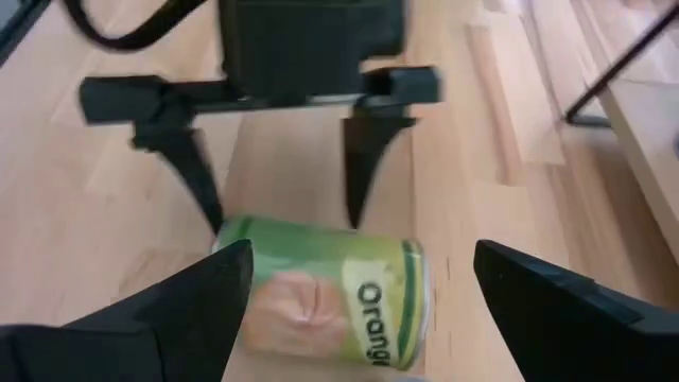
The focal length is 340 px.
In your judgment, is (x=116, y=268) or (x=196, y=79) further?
(x=196, y=79)

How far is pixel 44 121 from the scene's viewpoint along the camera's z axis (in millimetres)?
243

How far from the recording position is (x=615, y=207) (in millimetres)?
271

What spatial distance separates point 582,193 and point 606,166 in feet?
0.143

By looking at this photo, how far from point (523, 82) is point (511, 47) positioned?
0.160 ft

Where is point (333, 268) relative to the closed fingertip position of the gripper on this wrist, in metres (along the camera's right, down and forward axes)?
(-0.012, 0.016, 0.048)

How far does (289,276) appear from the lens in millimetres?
156

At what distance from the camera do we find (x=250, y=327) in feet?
0.514

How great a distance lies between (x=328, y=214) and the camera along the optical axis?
23.7 cm

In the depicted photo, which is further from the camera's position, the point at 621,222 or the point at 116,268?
the point at 621,222

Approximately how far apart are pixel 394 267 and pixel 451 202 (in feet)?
0.379

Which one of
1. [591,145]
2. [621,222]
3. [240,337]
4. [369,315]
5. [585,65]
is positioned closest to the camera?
[369,315]

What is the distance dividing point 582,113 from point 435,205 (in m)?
0.184

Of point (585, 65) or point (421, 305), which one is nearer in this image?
point (421, 305)

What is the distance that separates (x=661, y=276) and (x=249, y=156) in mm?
310

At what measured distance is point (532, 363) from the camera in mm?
82

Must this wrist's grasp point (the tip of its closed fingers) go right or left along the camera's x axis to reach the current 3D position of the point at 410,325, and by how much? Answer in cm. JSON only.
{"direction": "right", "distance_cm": 2.2}

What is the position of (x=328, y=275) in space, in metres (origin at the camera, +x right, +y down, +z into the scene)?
(-0.004, 0.037, 0.156)

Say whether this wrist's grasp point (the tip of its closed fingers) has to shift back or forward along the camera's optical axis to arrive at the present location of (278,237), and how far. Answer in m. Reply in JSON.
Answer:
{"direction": "forward", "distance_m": 0.057}

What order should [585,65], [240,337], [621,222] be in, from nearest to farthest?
[240,337] < [621,222] < [585,65]

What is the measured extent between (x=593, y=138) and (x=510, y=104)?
7.8 cm

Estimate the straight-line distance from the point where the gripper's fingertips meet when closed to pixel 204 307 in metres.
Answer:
0.053

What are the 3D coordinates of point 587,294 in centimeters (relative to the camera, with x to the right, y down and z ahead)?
(5.1, 2.1, 6.9)

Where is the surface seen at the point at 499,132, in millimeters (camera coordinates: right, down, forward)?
(138, -52, 293)

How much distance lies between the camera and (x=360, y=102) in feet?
0.637

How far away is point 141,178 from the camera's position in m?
0.231

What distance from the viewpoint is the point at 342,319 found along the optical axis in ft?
0.503
